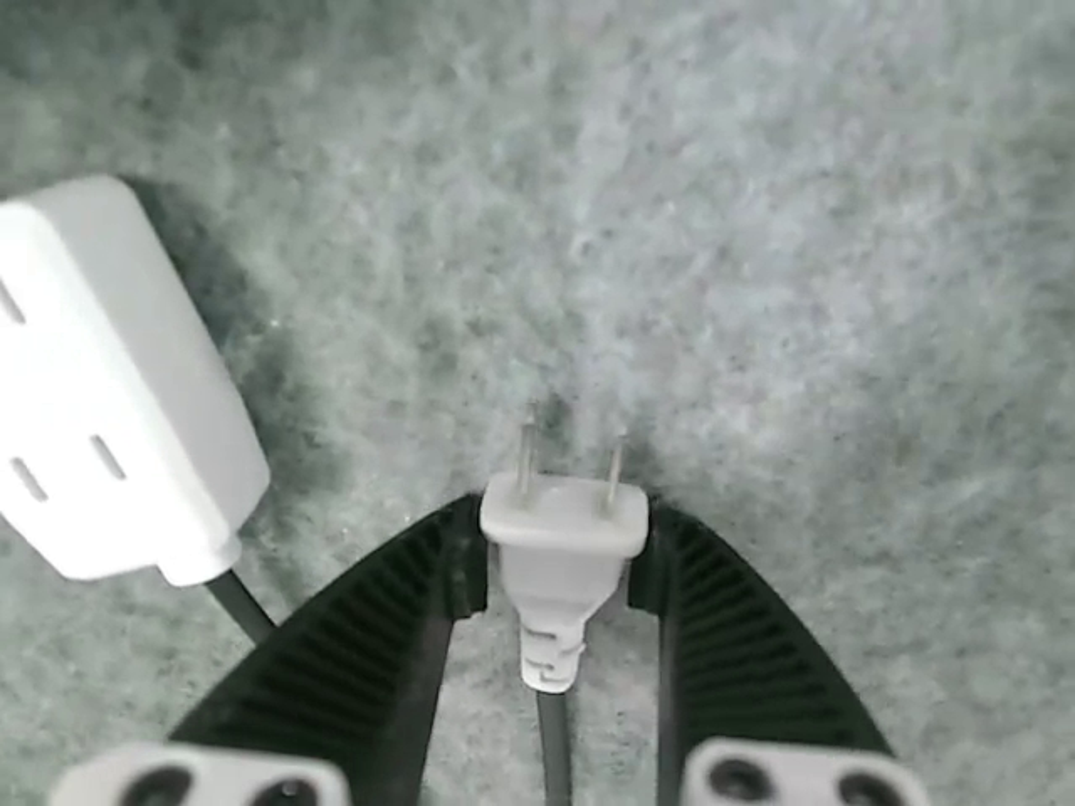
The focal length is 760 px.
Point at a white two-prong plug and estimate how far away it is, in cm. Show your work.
Pixel: (563, 521)
Endpoints: (481, 523), (614, 591)
Apparent size = √((614 - 481)² + (591 - 523)²) = 149 px
True size ≈ 2.3 cm
Depth = focal length × true size / apparent size = 760 × 2.3 / 149 = 11.7 cm
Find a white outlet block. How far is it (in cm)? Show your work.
Pixel: (101, 403)
Endpoints: (135, 195), (135, 570)
Apparent size = 570 - 195 = 375 px
True size ≈ 5.3 cm
Depth = focal length × true size / apparent size = 760 × 5.3 / 375 = 10.7 cm
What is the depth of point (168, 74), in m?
0.096
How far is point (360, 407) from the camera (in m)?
0.117
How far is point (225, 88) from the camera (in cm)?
9.7
